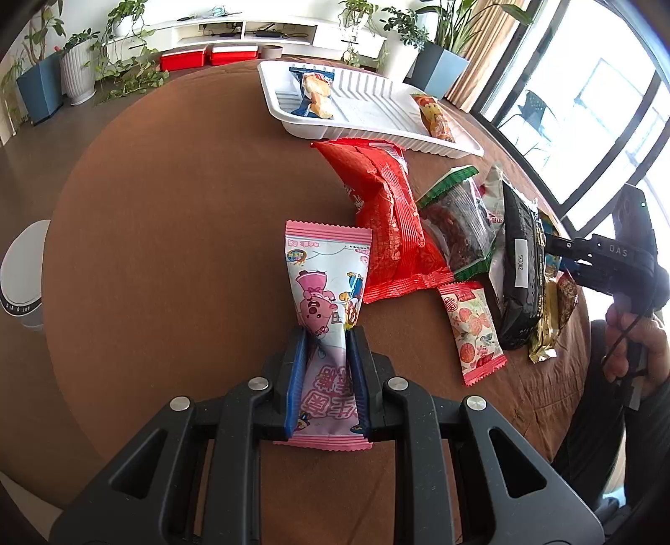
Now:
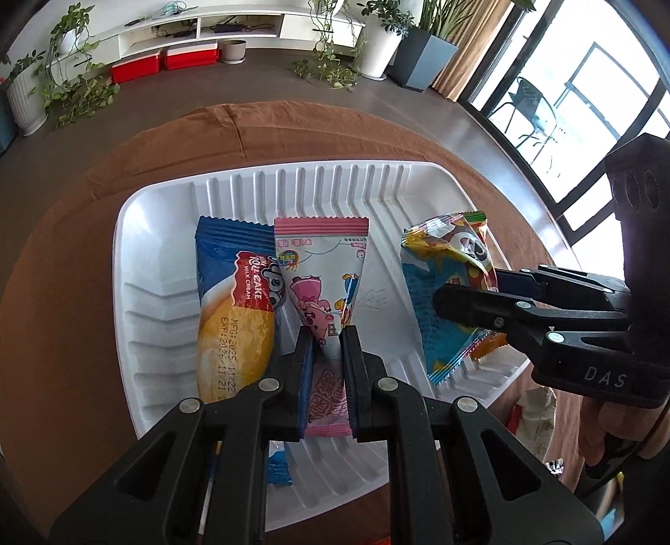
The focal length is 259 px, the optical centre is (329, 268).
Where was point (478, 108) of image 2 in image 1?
[489, 119]
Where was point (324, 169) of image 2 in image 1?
[361, 77]
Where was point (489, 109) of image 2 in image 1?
[499, 120]
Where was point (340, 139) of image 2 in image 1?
hidden
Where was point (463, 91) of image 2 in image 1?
[475, 103]
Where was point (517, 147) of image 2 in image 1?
[525, 155]
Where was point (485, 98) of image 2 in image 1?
[496, 110]
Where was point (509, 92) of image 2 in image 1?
[518, 105]
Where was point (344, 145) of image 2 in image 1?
hidden
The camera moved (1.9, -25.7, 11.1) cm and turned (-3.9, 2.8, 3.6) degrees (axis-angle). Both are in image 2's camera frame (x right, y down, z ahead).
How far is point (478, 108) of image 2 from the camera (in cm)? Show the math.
Same point in image 1: (489, 119)
Lens distortion: too large to triangulate
Estimated depth ≈ 216.9 cm
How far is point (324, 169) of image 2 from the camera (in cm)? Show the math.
Same point in image 1: (361, 77)
Lens distortion: too large to triangulate
Estimated depth ≈ 21.0 cm
